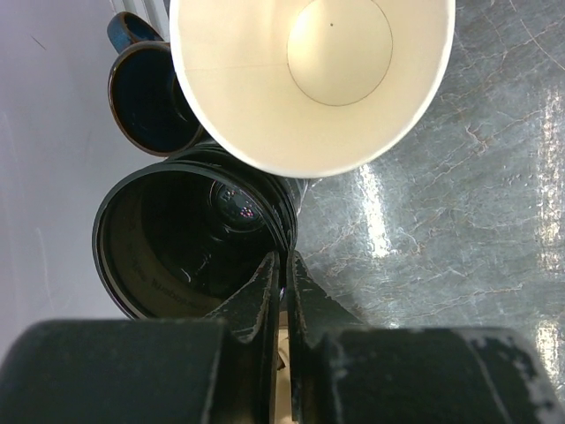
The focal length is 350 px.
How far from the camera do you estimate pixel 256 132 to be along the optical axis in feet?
0.444

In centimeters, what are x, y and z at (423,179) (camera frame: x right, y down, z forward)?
(10.0, -2.5, 25.3)

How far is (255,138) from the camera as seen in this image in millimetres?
132

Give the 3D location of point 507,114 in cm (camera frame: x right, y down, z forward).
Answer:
(14.3, -6.5, 22.4)

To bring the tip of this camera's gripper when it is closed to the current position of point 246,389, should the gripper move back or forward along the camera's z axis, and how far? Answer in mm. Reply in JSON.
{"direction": "back", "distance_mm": 100}

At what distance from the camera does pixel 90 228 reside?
263 millimetres

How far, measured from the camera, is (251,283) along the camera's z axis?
103 mm

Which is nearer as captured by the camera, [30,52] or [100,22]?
[30,52]

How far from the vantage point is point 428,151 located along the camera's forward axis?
0.245m

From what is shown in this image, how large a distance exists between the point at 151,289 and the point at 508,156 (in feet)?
0.782

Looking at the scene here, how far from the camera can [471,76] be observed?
0.723 feet

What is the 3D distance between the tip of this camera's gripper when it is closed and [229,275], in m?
0.052

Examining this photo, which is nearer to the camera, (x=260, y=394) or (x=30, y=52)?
(x=260, y=394)

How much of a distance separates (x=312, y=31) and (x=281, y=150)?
0.110m

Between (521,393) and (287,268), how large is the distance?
98mm

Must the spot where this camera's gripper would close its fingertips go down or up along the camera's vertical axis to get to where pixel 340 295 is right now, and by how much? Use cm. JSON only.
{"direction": "down", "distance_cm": 5.5}

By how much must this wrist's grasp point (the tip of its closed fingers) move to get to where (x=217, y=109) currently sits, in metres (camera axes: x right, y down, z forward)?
(-0.024, -0.057, -0.022)

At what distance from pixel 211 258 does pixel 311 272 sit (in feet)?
0.443

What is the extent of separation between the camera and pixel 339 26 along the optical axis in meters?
0.197

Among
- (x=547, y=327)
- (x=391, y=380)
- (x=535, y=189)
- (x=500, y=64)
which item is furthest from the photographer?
(x=547, y=327)

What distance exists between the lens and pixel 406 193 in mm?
261

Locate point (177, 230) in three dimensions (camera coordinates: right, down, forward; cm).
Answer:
(-5.9, 1.0, 18.6)

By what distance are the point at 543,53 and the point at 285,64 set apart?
0.156 m

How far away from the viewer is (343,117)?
0.600 ft

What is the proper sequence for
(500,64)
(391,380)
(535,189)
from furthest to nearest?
(535,189), (500,64), (391,380)

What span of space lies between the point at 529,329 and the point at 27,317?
1.198 feet

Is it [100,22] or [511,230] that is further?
[100,22]
